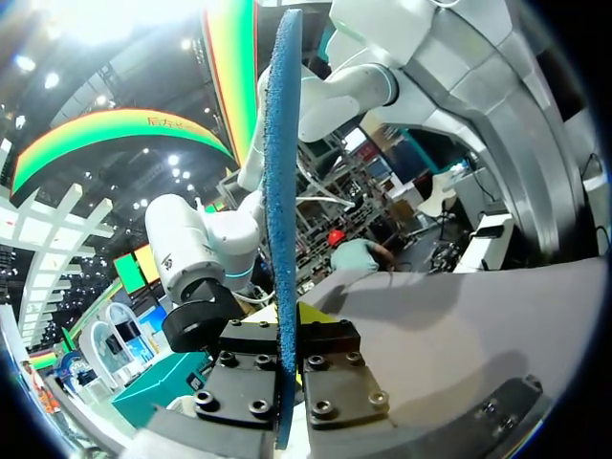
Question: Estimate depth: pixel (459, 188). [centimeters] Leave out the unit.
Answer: 80.4

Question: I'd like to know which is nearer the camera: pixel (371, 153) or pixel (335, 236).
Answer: pixel (335, 236)

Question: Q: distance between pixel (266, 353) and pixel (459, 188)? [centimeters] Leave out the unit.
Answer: 115.9

